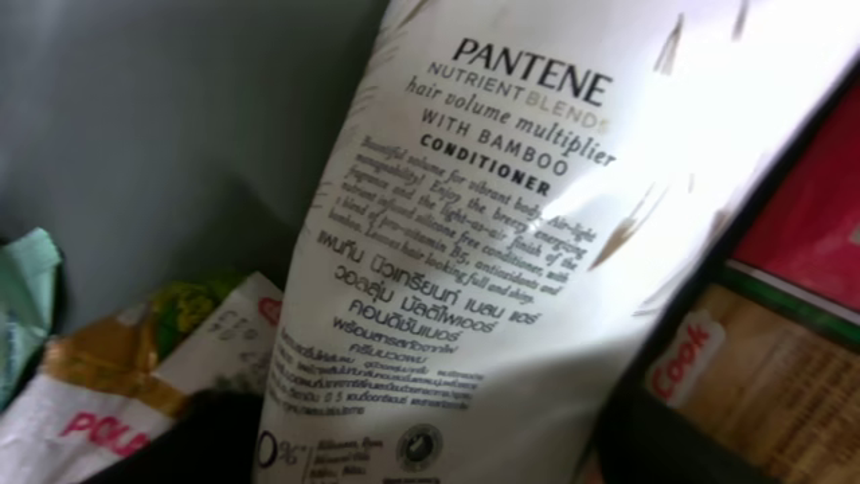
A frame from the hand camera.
Input: how far left or right do the fingers have to go to be in line with the white Pantene conditioner tube located at 547,162
Output: 17 millimetres to the right.
Input: how far left or right do the fingers have to go to be in line with the pale green packet located at 31,260
Output: 92 millimetres to the left.
Input: Does the TCP fall short of the pale green packet located at 31,260 after 30 millimetres along its heading?
Output: No.
Input: Tell me the distance between the camera and the white Pantene conditioner tube located at 547,162.
Output: 60 millimetres.
